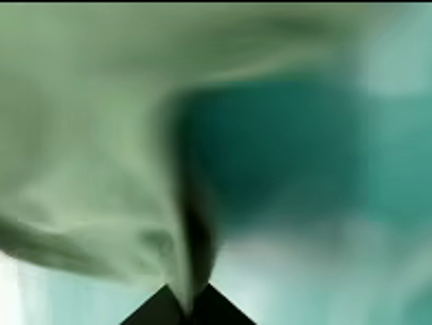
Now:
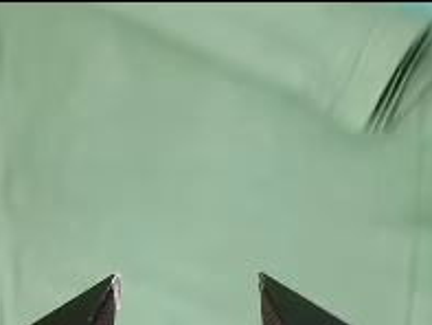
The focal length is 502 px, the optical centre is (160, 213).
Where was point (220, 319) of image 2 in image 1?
out of view
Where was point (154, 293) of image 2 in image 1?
out of view
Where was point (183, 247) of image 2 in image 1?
out of view
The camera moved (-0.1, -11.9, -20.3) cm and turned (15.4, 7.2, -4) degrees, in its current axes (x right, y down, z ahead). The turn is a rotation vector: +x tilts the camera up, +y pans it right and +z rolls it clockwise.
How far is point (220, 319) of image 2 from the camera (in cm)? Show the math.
Match in image 1: out of view, so can't triangulate
Estimated depth: about 35.8 cm
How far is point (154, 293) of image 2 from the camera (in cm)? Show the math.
Match in image 1: out of view, so can't triangulate
Estimated depth: about 37.5 cm
